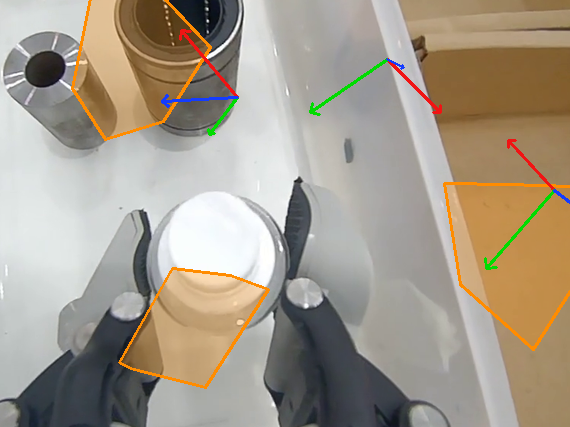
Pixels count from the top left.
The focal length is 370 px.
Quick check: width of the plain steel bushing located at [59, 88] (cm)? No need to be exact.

3 centimetres

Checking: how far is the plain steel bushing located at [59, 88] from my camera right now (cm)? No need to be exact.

16 centimetres

